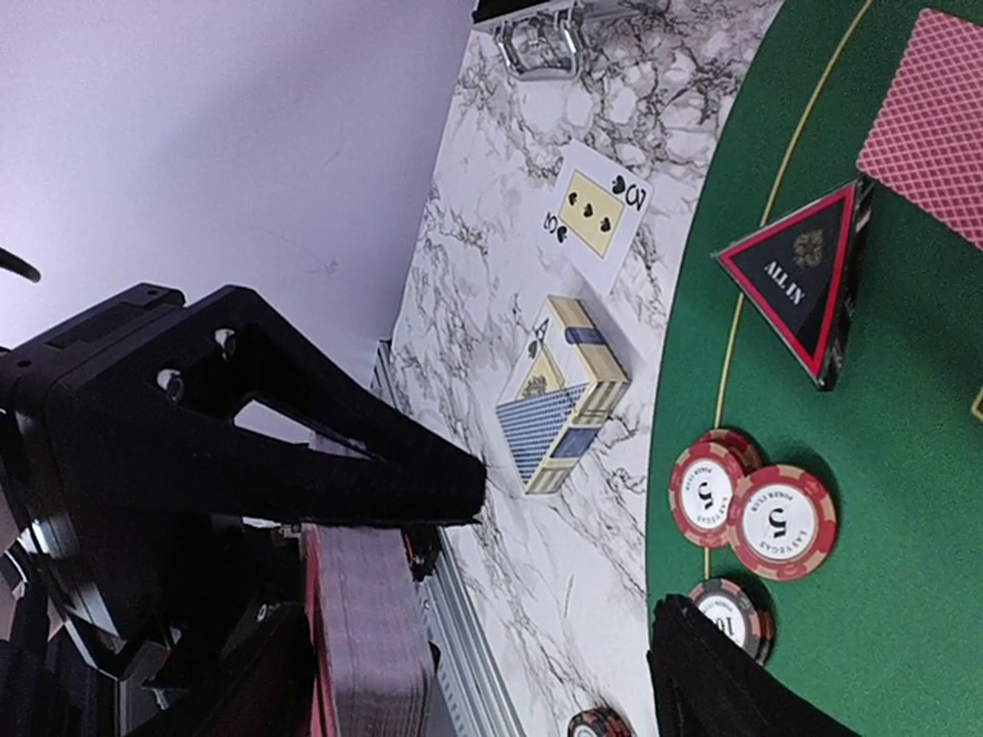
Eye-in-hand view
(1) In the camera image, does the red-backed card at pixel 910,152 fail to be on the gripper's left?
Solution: Yes.
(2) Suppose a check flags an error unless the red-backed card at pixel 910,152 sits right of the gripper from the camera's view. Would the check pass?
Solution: Yes.
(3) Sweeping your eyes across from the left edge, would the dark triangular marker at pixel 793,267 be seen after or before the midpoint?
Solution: After.
